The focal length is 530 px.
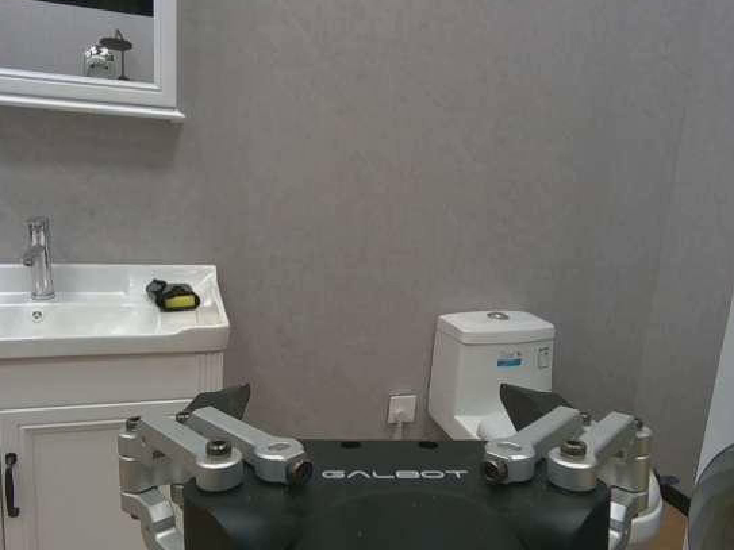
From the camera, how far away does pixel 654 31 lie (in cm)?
172.3

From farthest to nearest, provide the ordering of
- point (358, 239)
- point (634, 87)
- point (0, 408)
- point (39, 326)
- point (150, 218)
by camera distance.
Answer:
point (634, 87) → point (358, 239) → point (150, 218) → point (39, 326) → point (0, 408)

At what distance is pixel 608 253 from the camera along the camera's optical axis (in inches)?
72.54

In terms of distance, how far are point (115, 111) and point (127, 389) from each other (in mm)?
621

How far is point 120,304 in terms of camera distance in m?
1.234

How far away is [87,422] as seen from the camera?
93.7 cm

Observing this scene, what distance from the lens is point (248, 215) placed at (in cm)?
141.1

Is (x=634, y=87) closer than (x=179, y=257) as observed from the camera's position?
No

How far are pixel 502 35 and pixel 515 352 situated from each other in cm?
92.6

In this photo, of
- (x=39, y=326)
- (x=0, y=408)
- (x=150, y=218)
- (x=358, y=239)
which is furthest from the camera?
(x=358, y=239)

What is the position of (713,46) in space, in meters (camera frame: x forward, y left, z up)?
(1.745, -1.127, 0.746)

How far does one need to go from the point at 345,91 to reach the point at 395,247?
46.5 centimetres

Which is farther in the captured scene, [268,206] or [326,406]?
[326,406]

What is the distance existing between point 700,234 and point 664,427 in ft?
2.301

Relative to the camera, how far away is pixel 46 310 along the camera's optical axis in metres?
1.179

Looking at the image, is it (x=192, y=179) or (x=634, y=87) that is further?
(x=634, y=87)

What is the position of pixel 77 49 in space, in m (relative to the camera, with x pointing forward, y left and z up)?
(1.137, 0.638, 0.499)

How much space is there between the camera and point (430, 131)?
1537 mm

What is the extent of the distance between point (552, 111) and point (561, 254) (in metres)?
0.463

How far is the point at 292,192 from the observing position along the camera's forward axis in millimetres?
1440

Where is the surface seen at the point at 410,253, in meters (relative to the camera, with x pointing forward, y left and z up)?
(1.594, -0.128, 0.065)

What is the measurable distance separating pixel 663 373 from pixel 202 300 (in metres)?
1.638

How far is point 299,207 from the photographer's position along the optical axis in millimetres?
1454
